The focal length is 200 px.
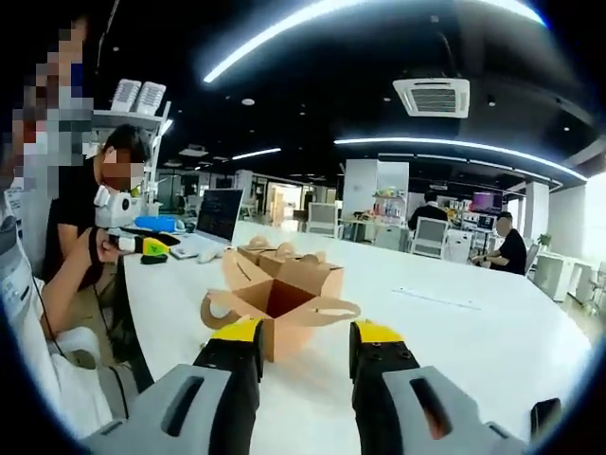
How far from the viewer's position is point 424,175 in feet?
16.339

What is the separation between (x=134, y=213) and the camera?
1531mm

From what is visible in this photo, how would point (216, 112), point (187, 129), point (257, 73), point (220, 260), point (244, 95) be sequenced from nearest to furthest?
point (220, 260)
point (257, 73)
point (244, 95)
point (216, 112)
point (187, 129)

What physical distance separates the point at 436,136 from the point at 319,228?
2.927m

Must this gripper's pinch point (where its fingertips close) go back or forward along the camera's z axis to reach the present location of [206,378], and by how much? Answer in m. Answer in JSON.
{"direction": "back", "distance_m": 0.078}

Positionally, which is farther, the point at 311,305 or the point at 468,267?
the point at 468,267

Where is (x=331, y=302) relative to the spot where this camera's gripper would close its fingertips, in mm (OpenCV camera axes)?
(24, 47, 134)

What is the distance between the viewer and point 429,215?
2331 mm

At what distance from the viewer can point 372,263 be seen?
0.805 meters

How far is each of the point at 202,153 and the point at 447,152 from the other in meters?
6.404

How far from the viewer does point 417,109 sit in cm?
204.1

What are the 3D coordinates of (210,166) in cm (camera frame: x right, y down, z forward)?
(-279.9, -182.6, 515.7)

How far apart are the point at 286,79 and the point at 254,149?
10.127 feet

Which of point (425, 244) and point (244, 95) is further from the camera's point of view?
point (244, 95)

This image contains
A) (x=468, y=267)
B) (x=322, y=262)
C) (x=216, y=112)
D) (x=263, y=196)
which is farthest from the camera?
(x=263, y=196)

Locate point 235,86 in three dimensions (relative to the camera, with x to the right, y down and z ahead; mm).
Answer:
(-1081, -2158, 2325)

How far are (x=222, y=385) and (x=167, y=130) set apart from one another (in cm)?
533.1

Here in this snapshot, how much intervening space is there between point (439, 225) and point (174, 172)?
21.106 ft

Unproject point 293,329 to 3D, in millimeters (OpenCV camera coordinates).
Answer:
(-19, 143, 258)

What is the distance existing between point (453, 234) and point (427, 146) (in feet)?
8.046

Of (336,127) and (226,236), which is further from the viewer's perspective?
(336,127)

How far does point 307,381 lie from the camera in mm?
205

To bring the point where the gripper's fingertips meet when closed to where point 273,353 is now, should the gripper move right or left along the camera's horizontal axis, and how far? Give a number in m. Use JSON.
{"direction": "left", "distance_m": 0.057}

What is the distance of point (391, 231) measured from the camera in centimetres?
304.7

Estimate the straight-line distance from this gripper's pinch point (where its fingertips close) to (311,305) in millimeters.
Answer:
143

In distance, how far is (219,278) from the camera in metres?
0.507

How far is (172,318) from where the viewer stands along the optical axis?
28.4 cm
